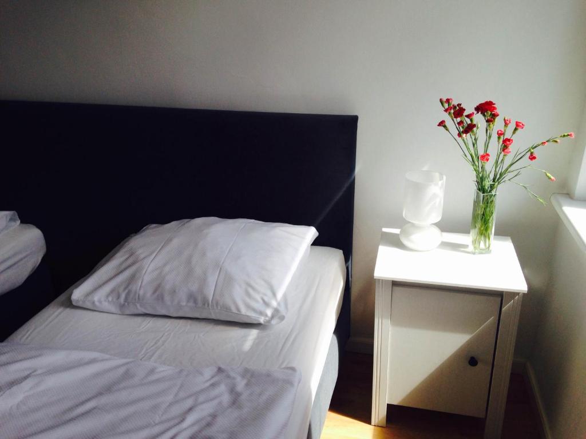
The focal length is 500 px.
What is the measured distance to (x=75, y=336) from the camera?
143 cm

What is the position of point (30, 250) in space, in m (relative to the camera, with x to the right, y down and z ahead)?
(-1.03, 0.12, 1.95)

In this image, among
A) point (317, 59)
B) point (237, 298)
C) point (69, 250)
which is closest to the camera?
point (237, 298)

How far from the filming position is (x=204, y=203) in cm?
190

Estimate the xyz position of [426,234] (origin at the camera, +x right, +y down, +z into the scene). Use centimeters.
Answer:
(43, 5, 158)

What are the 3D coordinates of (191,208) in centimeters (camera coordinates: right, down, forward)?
(-39, -4, 192)

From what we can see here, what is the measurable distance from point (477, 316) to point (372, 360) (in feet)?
2.10

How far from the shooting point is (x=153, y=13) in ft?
5.90

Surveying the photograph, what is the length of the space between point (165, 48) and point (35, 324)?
3.46 ft

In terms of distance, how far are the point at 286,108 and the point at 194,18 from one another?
0.46 m

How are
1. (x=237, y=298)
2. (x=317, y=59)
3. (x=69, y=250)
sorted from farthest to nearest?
(x=69, y=250), (x=317, y=59), (x=237, y=298)

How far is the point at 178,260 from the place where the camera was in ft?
5.06

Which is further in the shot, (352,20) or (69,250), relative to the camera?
(69,250)

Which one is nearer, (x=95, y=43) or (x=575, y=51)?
(x=575, y=51)

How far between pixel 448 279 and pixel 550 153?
576 millimetres

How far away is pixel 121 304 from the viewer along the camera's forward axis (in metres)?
1.51

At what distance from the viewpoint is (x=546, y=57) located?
1.53 meters

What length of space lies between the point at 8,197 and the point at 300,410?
1.60 meters

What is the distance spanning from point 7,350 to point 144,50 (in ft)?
3.82

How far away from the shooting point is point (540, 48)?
1526mm

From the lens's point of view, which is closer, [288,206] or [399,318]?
[399,318]

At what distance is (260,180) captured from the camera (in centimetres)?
182

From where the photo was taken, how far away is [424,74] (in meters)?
1.63
